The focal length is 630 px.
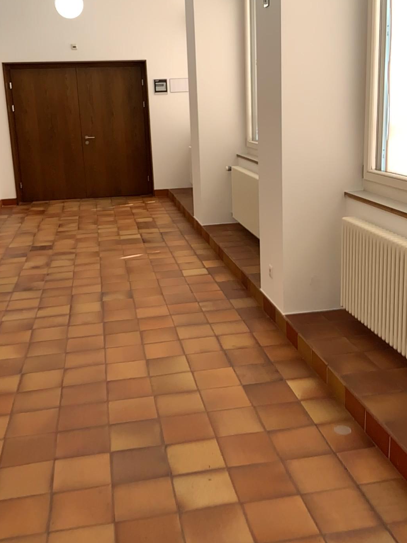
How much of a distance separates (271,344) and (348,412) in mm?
1022

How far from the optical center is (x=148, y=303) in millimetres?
5002

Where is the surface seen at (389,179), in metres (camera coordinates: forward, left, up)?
(3.83, -1.15, 0.57)

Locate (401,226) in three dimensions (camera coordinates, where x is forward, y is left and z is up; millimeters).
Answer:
(3439, -1094, 247)

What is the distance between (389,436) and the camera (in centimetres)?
280

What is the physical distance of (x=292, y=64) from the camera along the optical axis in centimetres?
393

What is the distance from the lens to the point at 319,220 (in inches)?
165

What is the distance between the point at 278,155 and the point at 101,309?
182cm

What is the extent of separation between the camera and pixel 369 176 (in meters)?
4.02

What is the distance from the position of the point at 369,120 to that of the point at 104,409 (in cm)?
244

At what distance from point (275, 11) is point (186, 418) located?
102 inches

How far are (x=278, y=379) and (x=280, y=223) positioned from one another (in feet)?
3.81

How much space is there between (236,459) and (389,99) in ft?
8.42

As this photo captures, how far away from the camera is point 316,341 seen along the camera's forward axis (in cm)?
393

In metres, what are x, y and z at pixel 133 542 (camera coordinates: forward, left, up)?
(2.36, 0.25, -0.99)

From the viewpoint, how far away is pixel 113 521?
8.14ft

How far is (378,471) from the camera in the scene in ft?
8.95

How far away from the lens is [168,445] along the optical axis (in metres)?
2.98
